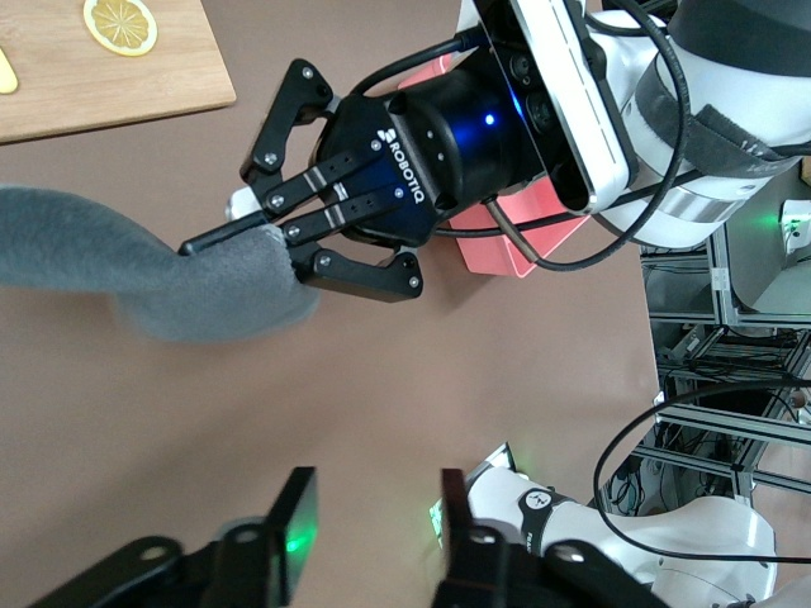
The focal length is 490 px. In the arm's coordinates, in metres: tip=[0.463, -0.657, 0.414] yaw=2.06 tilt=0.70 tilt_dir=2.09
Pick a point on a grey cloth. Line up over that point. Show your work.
Grey cloth: pixel (153, 271)
Going straight down, the gripper lands at: (128, 355)
Gap right in the image ≈ -0.045 m (measured parallel to the ground, though from here the point appears right of the landing spot)
Gap up in the image ≈ 0.076 m
Image right, in the arm's axes = (cos(yaw), sin(yaw)) = (cos(2.06), sin(2.06)) = (-0.470, 0.883)
Image up, in the arm's axes = (-sin(yaw), cos(yaw)) = (-0.883, -0.470)
Move = gap right * image right + gap up * image up = -0.045 * (-0.470, 0.883) + 0.076 * (-0.883, -0.470) = (-0.046, -0.075) m
Target = tip + move = (0.463, -0.657) + (-0.046, -0.075) = (0.417, -0.732) m
Distance to move = sqrt((-0.046)^2 + (-0.075)^2) = 0.088 m
Already lined up (within 0.02 m)? 0.088 >= 0.02, so no
